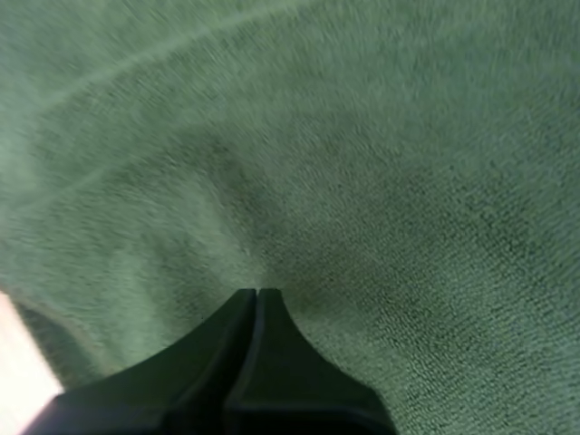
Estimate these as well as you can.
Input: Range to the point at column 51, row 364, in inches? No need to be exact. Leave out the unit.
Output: 6
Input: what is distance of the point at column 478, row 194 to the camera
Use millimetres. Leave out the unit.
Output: 128
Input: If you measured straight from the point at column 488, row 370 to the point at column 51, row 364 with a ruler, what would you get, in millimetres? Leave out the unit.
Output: 180
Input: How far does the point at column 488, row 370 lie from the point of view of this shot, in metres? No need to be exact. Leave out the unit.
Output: 0.12
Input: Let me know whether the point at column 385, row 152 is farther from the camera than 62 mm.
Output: yes
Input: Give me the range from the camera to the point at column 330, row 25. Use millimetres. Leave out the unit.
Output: 142
